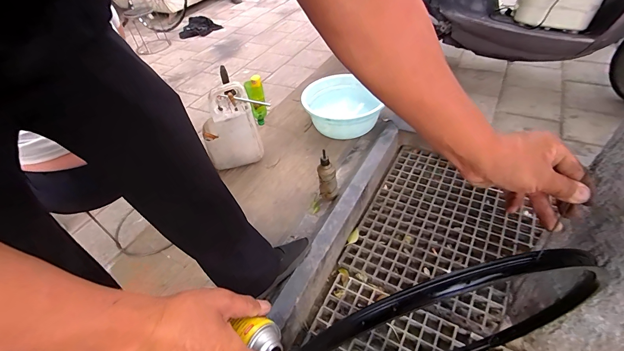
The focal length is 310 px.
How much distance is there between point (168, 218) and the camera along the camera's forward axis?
639mm

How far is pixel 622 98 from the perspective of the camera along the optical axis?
1322mm

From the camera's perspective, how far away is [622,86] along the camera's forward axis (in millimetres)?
1312

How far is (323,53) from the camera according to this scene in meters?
1.93

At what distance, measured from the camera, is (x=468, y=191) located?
1.14 metres

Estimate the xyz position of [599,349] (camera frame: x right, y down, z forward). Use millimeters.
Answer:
(624, 377, 669)

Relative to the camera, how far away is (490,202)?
3.583ft

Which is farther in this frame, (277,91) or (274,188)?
(277,91)

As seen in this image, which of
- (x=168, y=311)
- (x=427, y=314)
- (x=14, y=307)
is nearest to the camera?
(x=14, y=307)

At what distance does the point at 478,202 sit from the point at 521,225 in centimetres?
14.6

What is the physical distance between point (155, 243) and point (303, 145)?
70.5 cm

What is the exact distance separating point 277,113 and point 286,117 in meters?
0.06

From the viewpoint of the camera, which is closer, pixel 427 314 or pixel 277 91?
pixel 427 314

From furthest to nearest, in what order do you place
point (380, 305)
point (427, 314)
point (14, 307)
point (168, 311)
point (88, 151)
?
point (427, 314) → point (88, 151) → point (380, 305) → point (168, 311) → point (14, 307)

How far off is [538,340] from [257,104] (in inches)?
44.38

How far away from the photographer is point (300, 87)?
1.72 meters

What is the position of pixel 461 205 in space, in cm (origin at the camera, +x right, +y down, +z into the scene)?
(53.3, 10.8, 110.0)

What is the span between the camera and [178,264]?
3.364 feet

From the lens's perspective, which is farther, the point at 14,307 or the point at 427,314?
the point at 427,314

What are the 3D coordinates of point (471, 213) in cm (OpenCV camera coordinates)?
(55.2, 13.3, 107.2)

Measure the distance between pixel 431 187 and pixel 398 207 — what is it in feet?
0.50

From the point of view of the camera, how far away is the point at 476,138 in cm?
34.4

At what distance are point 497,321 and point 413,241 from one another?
0.31 metres
